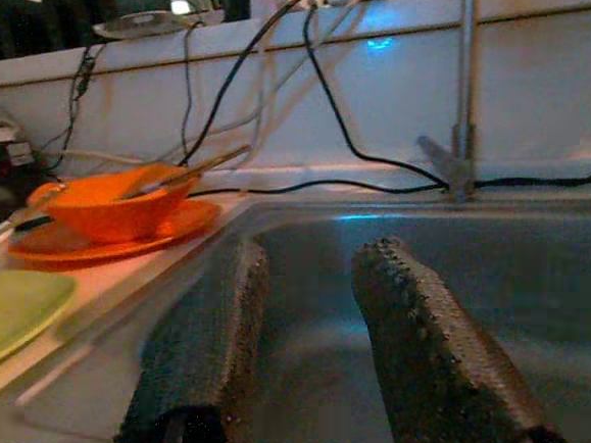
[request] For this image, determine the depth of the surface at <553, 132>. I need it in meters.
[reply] 0.488 m
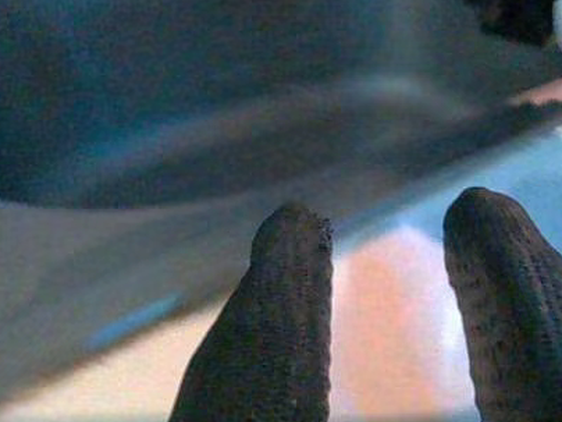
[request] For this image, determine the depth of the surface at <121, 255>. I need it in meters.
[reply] 0.170 m
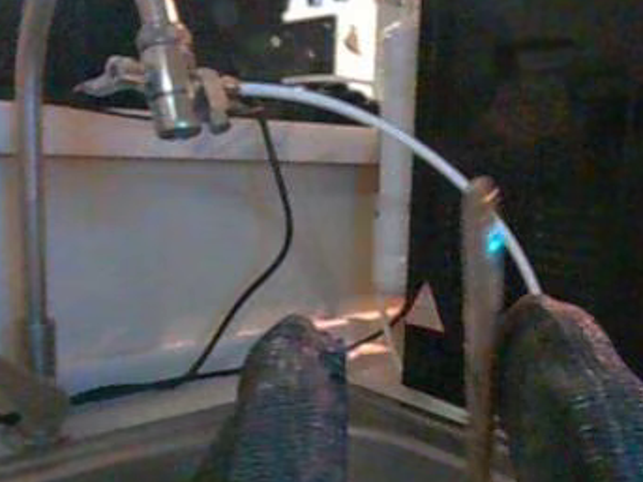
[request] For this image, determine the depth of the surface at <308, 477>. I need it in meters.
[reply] 0.068 m
